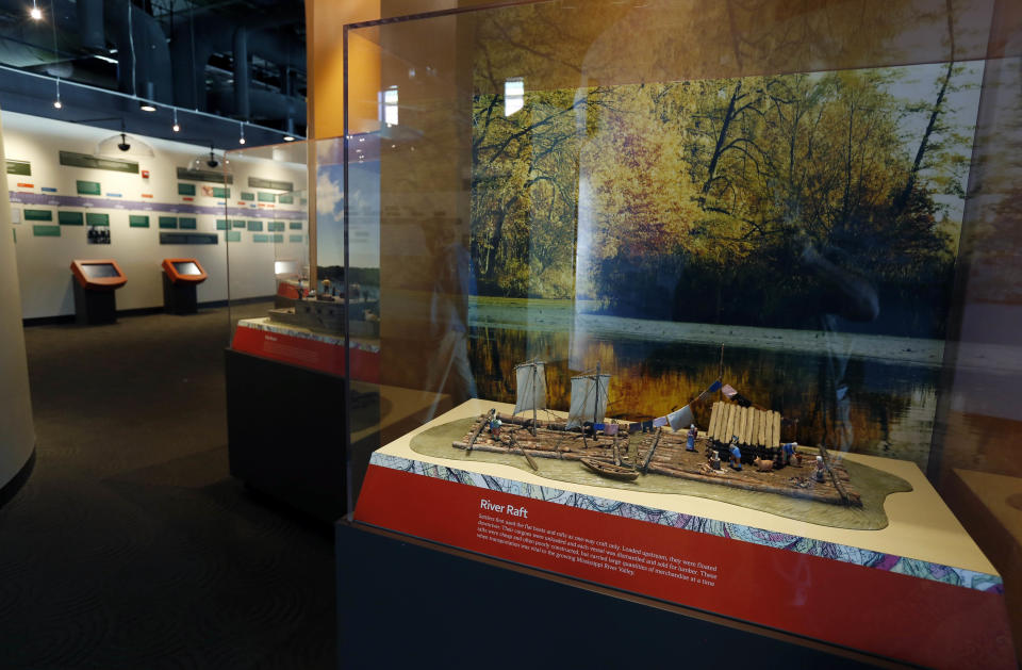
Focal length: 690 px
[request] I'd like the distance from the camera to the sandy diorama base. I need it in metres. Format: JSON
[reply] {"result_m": 1.53}
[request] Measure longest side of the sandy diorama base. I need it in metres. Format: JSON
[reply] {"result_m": 1.08}
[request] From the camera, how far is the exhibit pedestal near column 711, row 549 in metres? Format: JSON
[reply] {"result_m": 1.40}
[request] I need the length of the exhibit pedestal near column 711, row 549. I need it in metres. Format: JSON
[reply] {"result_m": 1.31}
